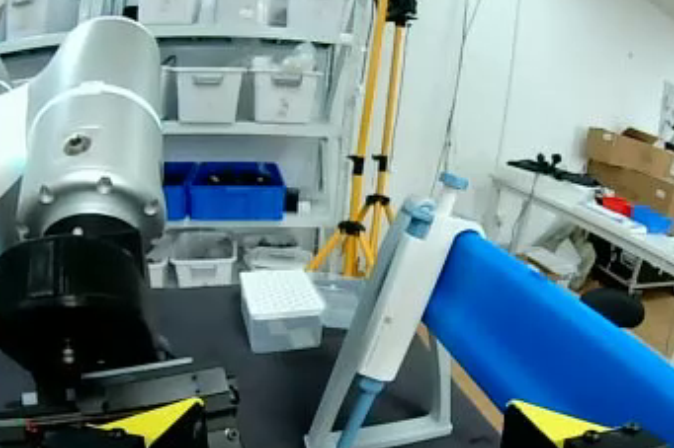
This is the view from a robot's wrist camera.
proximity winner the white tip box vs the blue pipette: the blue pipette
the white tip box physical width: 4.4 inches
